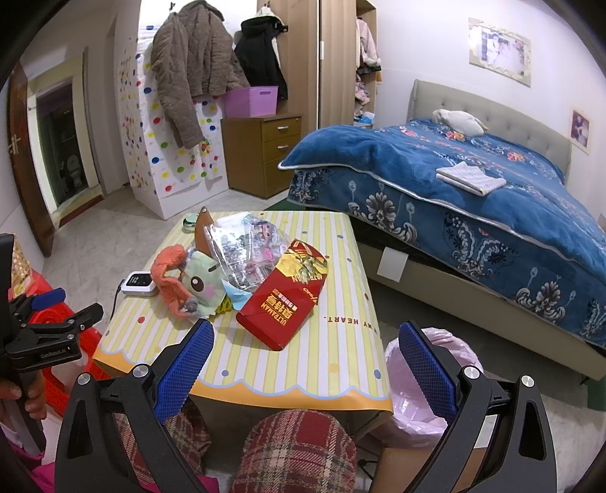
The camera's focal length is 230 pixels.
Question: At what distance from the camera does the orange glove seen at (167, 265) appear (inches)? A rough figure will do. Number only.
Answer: 12

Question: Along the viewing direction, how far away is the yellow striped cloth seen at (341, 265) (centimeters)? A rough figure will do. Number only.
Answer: 45

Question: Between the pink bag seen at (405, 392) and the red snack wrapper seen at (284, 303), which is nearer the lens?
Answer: red snack wrapper

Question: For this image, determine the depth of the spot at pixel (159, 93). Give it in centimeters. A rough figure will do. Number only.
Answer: 91

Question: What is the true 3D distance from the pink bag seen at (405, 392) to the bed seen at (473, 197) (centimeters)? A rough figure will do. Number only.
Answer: 53

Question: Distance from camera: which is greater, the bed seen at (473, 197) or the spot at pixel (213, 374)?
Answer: bed seen at (473, 197)

